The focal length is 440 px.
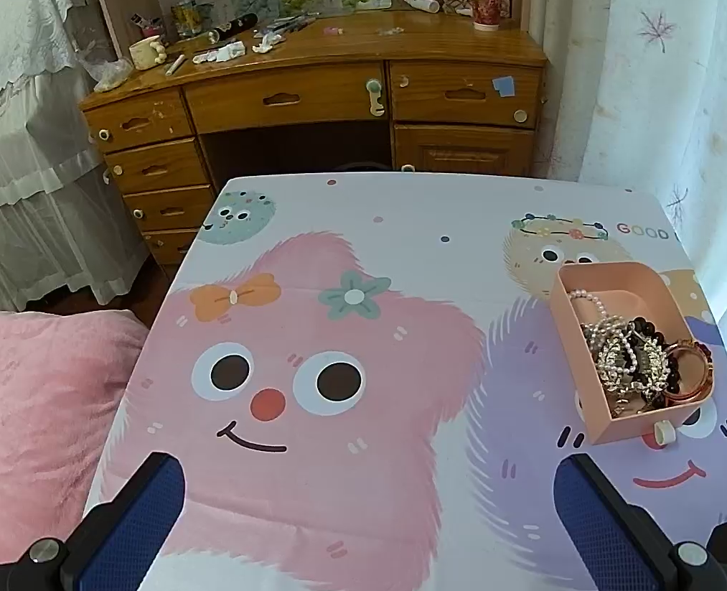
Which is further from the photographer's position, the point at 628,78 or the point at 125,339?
the point at 125,339

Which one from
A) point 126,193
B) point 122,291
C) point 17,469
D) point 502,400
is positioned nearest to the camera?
point 502,400

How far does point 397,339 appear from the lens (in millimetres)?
432

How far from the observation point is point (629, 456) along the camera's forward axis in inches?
12.64

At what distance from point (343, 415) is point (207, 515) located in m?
0.151

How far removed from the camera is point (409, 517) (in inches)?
12.39

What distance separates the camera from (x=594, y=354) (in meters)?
0.373

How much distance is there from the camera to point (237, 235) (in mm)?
565

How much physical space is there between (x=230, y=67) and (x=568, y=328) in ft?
2.937

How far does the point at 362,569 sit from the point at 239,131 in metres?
1.130

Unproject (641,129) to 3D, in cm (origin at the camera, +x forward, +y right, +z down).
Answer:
(53.5, 41.3, -25.8)

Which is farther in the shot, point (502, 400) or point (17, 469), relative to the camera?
point (17, 469)

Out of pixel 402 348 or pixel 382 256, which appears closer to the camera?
pixel 402 348

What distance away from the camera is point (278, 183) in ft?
2.092

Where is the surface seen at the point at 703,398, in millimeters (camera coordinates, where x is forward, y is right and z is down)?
(304, 308, 86)

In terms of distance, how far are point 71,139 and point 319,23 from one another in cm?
79.9

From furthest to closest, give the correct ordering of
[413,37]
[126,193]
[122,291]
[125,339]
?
1. [122,291]
2. [126,193]
3. [413,37]
4. [125,339]

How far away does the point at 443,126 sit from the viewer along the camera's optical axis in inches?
37.53

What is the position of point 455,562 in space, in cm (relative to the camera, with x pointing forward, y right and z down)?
(28.6, 7.0, 20.1)

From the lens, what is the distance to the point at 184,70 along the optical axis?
92.9cm

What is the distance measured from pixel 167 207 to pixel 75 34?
65.1 centimetres

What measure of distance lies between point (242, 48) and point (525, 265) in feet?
2.854

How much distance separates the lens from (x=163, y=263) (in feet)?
4.644
